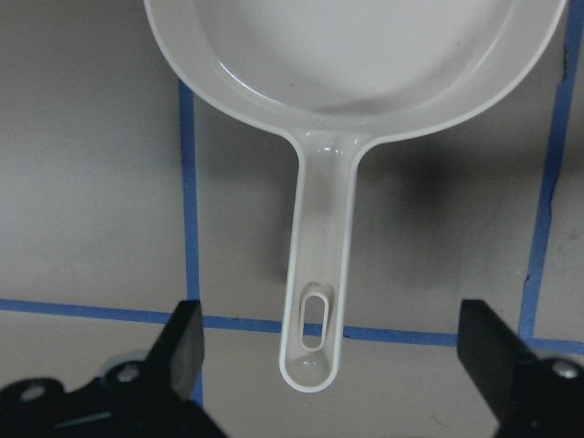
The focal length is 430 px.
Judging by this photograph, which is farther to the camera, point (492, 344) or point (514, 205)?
point (514, 205)

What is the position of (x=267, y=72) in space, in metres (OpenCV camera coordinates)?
(-0.020, -0.091, 0.270)

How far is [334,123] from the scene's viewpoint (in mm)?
265

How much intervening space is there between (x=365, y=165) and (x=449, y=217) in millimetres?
66

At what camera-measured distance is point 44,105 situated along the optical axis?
0.952 feet

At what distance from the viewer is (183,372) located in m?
0.118

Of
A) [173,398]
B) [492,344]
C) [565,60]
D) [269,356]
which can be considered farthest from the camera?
[269,356]

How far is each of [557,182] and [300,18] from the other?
7.55 inches

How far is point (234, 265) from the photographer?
30.3 cm

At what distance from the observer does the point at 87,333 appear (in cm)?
32.5

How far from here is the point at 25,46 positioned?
0.283m

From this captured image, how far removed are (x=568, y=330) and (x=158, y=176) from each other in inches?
11.87

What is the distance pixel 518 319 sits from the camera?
0.965 ft

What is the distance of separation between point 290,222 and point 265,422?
0.160 metres

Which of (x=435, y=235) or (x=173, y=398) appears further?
(x=435, y=235)

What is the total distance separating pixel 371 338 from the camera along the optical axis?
30.7cm

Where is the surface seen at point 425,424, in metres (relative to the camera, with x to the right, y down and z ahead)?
(0.094, 0.155, 0.318)

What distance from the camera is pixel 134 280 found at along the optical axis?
1.024 feet

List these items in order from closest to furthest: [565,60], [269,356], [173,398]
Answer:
1. [173,398]
2. [565,60]
3. [269,356]

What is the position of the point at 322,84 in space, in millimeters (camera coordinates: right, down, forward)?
(15, -83, 269)

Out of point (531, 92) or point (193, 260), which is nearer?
point (531, 92)

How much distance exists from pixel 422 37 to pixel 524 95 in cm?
7.2

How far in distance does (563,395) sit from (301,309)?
0.139 metres
